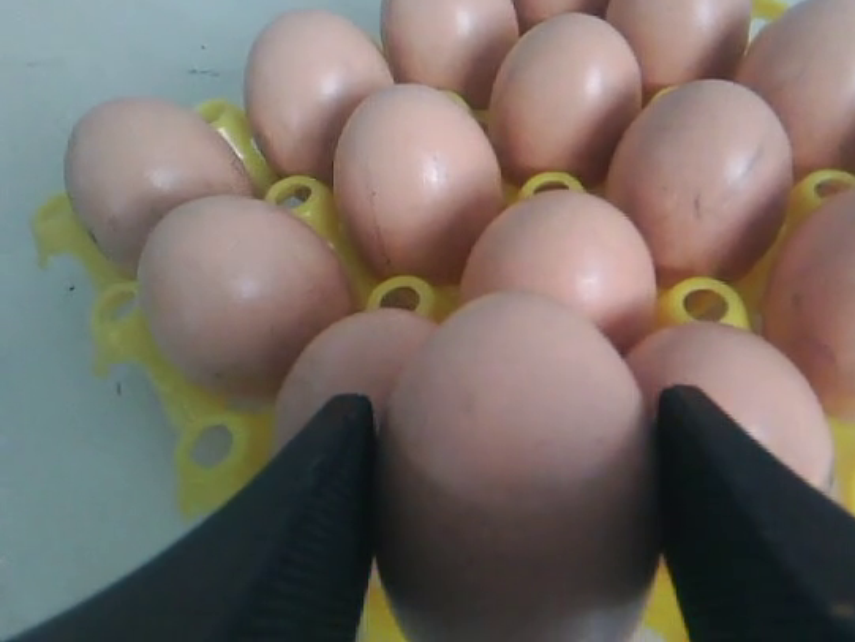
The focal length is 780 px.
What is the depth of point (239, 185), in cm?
20.5
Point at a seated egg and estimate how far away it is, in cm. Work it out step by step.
Location: (419, 176)
Edge pixels: (418, 86), (418, 274)
Span in pixels = 274 - 86 = 188 px
Real span ≈ 4.5 cm
Depth = focal length * real span / span in pixels = 780 * 4.5 / 188 = 18.7 cm
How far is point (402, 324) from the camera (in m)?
0.148
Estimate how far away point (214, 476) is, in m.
0.160
